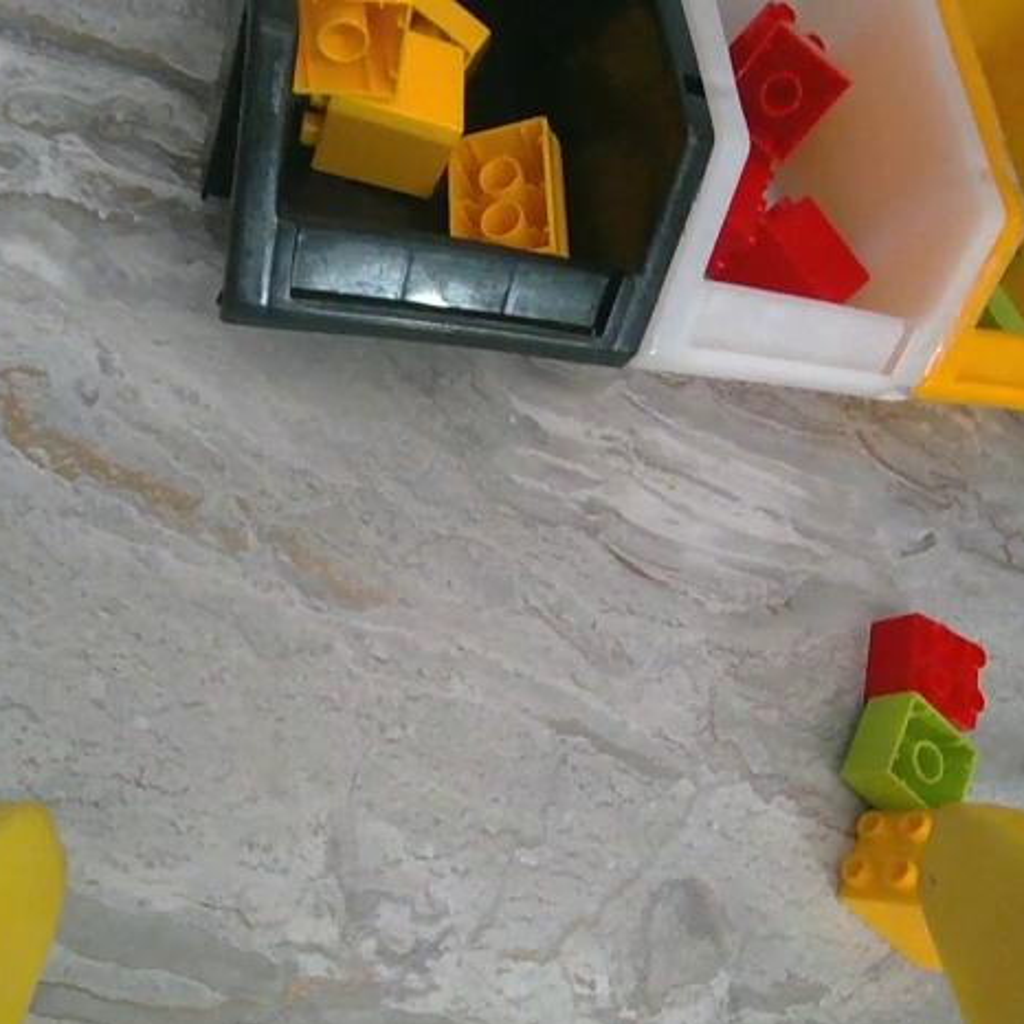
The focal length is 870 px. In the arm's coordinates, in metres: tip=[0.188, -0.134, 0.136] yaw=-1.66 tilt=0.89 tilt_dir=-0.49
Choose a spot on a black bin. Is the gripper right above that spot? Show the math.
Black bin: at (332, 253)
Where the gripper would land: (259, 849)
Error right in the image ≈ -0.002 m
Error up in the image ≈ 0.137 m
Image right, in the arm's axes = (cos(yaw), sin(yaw)) = (cos(-1.66), sin(-1.66)) = (-0.089, -0.996)
Image up, in the arm's axes = (-sin(yaw), cos(yaw)) = (0.996, -0.089)
Move = error right × image right + error up × image up = -0.002 × (-0.089, -0.996) + 0.137 × (0.996, -0.089) = (0.137, -0.010) m
Goal = tip + move = (0.188, -0.134) + (0.137, -0.010) = (0.325, -0.144) m
Distance to move = √(0.137² + (-0.010)²) = 0.137 m
Lined up (within 0.02 m)? 0.137 ≥ 0.02, so no
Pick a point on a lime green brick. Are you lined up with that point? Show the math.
Lime green brick: at (910, 759)
Where the gripper would land: (259, 849)
Error right in the image ≈ 0.197 m
Error up in the image ≈ 0.026 m
Image right, in the arm's axes = (cos(yaw), sin(yaw)) = (cos(-1.66), sin(-1.66)) = (-0.089, -0.996)
Image up, in the arm's axes = (-sin(yaw), cos(yaw)) = (0.996, -0.089)
Move = error right × image right + error up × image up = 0.197 × (-0.089, -0.996) + 0.026 × (0.996, -0.089) = (0.008, -0.199) m
Goal = tip + move = (0.188, -0.134) + (0.008, -0.199) = (0.196, -0.333) m
Distance to move = √(0.008² + (-0.199)²) = 0.199 m
Lined up (within 0.02 m)? 0.199 ≥ 0.02, so no
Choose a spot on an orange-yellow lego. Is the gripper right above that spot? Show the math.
Orange-yellow lego: at (504, 170)
Where the gripper would land: (259, 849)
Error right in the image ≈ 0.051 m
Error up in the image ≈ 0.193 m
Image right, in the arm's axes = (cos(yaw), sin(yaw)) = (cos(-1.66), sin(-1.66)) = (-0.089, -0.996)
Image up, in the arm's axes = (-sin(yaw), cos(yaw)) = (0.996, -0.089)
Move = error right × image right + error up × image up = 0.051 × (-0.089, -0.996) + 0.193 × (0.996, -0.089) = (0.188, -0.068) m
Goal = tip + move = (0.188, -0.134) + (0.188, -0.068) = (0.376, -0.202) m
Distance to move = √(0.188² + (-0.068)²) = 0.200 m
Lined up (within 0.02 m)? 0.200 ≥ 0.02, so no
